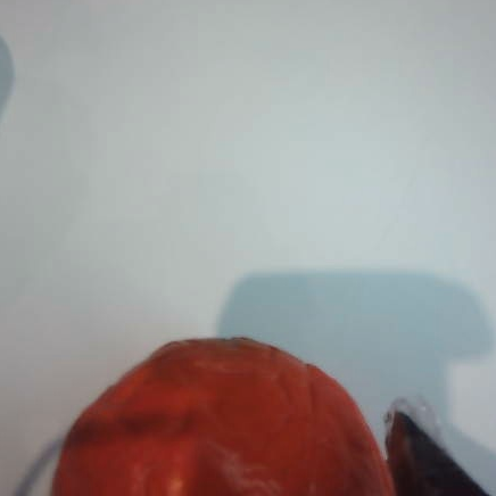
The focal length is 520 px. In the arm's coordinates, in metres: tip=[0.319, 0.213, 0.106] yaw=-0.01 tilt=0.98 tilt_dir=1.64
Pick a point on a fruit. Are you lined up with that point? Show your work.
Fruit: at (224, 421)
Going straight down, the gripper lands at: (192, 422)
Gap right in the picture ≈ 0.006 m
Gap up in the picture ≈ 0.000 m
Picture right, in the arm's axes = (cos(yaw), sin(yaw)) = (cos(-0.01), sin(-0.01)) = (1.000, -0.010)
Picture up, in the arm's axes = (-sin(yaw), cos(yaw)) = (0.010, 1.000)
Move = gap right · picture right + gap up · picture up = 0.006 · (1.000, -0.010) + 0.000 · (0.010, 1.000) = (0.006, 0.000) m
Target = tip + move = (0.319, 0.213) + (0.006, 0.000) = (0.325, 0.213) m
Distance to move = √(0.006² + 0.000²) = 0.006 m
Lined up (within 0.02 m)? 0.006 < 0.02, so yes
